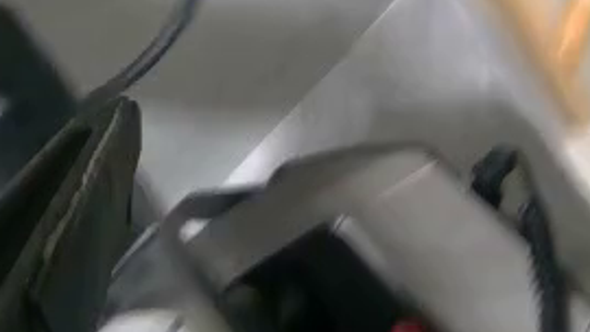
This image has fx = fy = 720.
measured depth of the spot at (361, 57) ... 37.5 in
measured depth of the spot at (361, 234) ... 29.0 in
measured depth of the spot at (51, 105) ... 27.5 in
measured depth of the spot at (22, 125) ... 27.0 in
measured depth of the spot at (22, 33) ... 29.1 in
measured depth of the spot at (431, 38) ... 35.3 in
